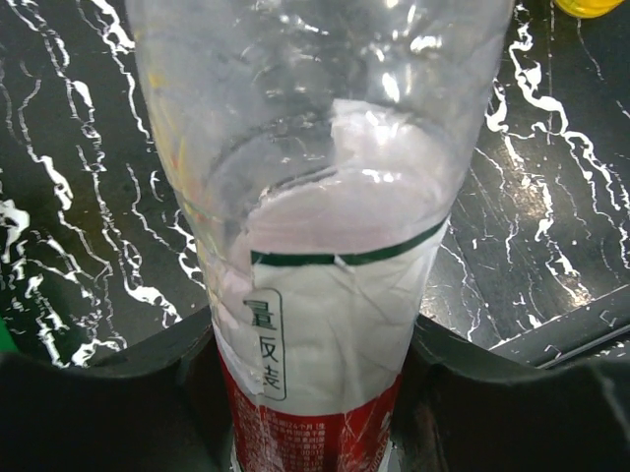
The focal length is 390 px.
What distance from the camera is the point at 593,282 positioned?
0.333 meters

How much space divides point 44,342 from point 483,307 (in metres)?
0.396

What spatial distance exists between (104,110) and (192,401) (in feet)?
1.135

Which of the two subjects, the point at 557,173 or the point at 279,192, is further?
the point at 557,173

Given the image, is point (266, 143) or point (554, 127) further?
point (554, 127)

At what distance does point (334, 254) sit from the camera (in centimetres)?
6.2

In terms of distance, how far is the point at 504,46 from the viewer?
0.330 meters

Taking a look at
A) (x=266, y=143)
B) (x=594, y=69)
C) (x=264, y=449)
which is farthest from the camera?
(x=594, y=69)

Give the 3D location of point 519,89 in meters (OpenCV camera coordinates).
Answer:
(0.177, -0.131, 0.331)

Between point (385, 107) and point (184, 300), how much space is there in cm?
31.9

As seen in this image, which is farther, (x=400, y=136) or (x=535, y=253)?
(x=535, y=253)

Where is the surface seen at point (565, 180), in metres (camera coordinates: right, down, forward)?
(0.217, -0.052, 0.332)

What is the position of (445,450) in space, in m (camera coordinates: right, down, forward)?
(0.024, 0.039, 0.070)

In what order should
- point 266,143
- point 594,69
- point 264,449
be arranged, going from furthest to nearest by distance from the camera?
point 594,69 → point 264,449 → point 266,143

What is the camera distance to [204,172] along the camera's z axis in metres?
0.061

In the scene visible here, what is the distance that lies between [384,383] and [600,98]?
37.4 cm

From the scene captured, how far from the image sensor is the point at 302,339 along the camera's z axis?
68mm

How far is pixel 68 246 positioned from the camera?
0.343 metres

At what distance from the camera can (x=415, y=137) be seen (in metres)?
0.061

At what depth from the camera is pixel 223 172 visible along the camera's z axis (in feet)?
0.199

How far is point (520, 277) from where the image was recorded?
334 millimetres

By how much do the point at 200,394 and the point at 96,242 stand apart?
31.7 cm

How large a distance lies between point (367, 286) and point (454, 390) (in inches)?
0.91
